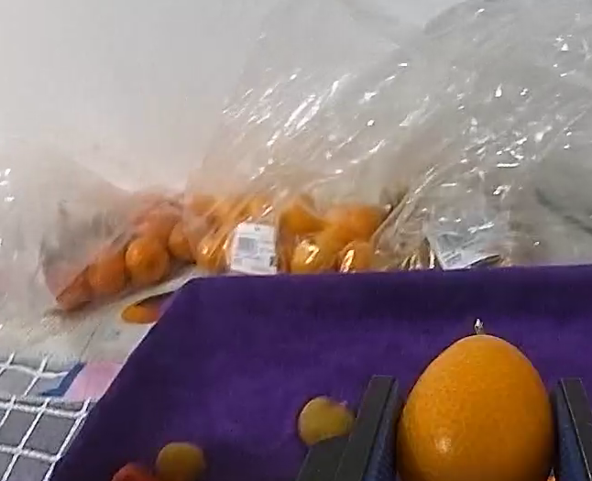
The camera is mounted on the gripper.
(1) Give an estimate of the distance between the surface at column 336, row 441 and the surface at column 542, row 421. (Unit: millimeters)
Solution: 39
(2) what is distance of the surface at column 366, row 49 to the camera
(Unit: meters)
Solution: 0.374
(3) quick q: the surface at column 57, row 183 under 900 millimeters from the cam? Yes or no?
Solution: yes
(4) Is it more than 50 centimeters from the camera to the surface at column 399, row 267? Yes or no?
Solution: no
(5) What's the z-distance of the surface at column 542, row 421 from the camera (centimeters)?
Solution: 9.4
